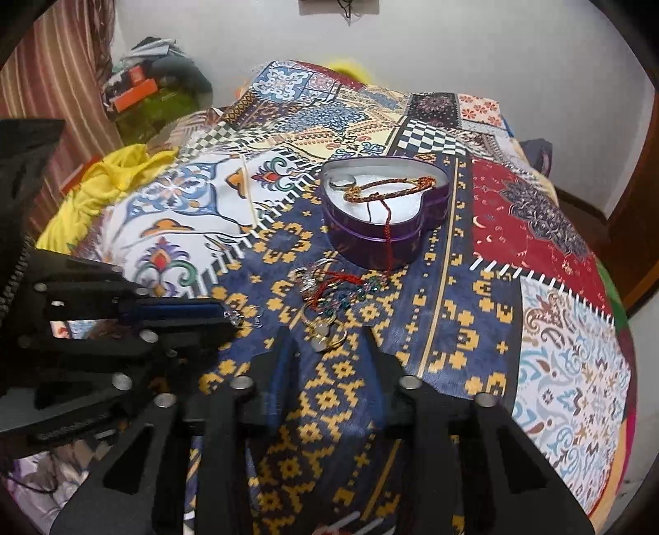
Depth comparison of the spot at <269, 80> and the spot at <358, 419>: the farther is the spot at <269, 80>.
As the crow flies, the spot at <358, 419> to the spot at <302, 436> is 2.5 cm.
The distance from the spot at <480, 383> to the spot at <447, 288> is 5.8 cm.
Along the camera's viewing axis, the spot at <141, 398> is 6.6 cm out.
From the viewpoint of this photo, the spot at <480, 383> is 9.4 cm away.
